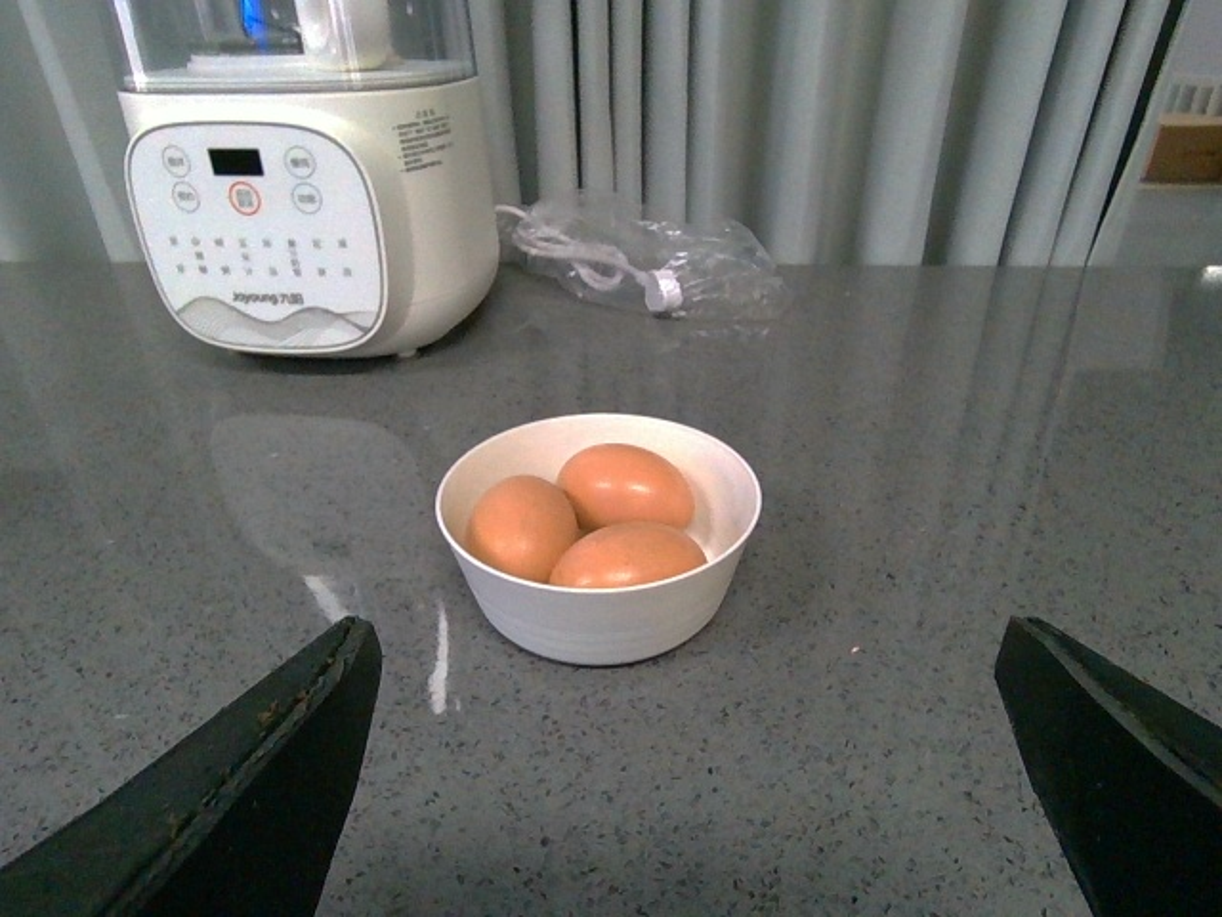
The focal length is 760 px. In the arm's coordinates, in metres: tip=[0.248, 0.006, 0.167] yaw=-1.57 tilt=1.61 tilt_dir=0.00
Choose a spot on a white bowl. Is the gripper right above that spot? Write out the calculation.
White bowl: at (634, 621)
Where the gripper would land: below the image
Gap right in the image ≈ -0.004 m
Gap up in the image ≈ 0.113 m
Image right, in the arm's axes = (cos(yaw), sin(yaw)) = (cos(-1.57), sin(-1.57)) = (0.001, -1.000)
Image up, in the arm's axes = (-sin(yaw), cos(yaw)) = (1.000, 0.001)
Move = gap right · image right + gap up · image up = -0.004 · (0.001, -1.000) + 0.113 · (1.000, 0.001) = (0.113, 0.004) m
Target = tip + move = (0.248, 0.006) + (0.113, 0.004) = (0.361, 0.010) m
Distance to move = √(0.113² + 0.004²) = 0.113 m
Lined up (within 0.02 m)? 0.113 ≥ 0.02, so no
